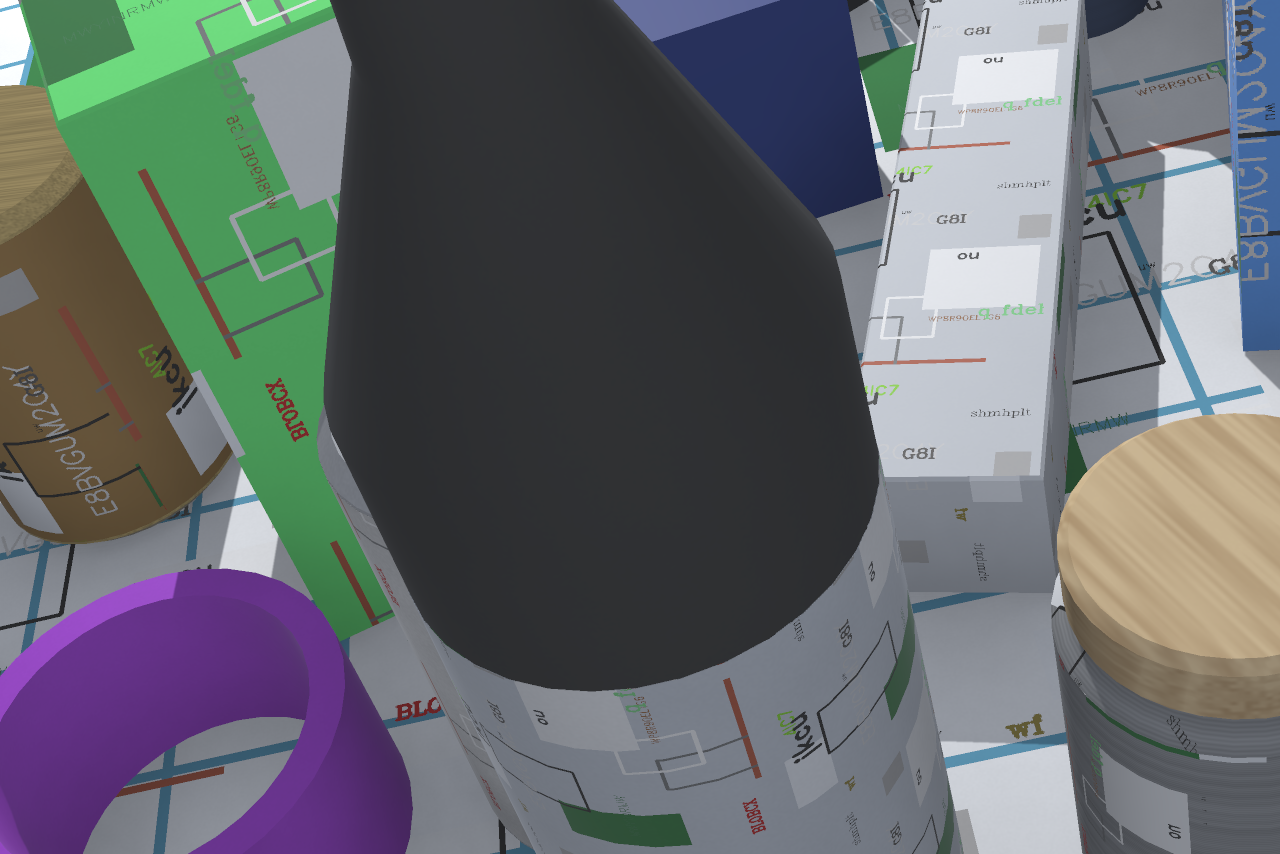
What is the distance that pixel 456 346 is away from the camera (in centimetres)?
24.5

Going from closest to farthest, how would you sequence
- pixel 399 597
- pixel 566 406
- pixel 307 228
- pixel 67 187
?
pixel 566 406
pixel 399 597
pixel 307 228
pixel 67 187

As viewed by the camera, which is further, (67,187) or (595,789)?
(67,187)

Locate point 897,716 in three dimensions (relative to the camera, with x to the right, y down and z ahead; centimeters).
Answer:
(4.1, 4.6, 31.3)

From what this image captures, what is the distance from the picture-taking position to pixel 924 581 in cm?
46.5

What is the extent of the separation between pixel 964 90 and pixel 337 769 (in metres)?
0.255

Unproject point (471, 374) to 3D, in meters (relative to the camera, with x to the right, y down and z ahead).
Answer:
(-0.021, -0.007, 0.246)

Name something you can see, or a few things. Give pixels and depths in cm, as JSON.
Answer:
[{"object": "box", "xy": [982, 293], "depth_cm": 47.7}]

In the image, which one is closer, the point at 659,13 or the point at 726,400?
the point at 726,400

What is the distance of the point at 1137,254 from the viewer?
53.4 cm

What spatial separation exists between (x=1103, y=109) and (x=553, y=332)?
38.0 cm

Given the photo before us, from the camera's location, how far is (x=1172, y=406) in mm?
492

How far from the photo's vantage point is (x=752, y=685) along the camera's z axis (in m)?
0.281

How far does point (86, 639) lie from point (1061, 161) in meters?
0.271

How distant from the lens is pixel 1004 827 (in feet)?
1.375

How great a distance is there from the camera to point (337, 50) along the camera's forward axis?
40.0 cm

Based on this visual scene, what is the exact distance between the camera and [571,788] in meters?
0.299
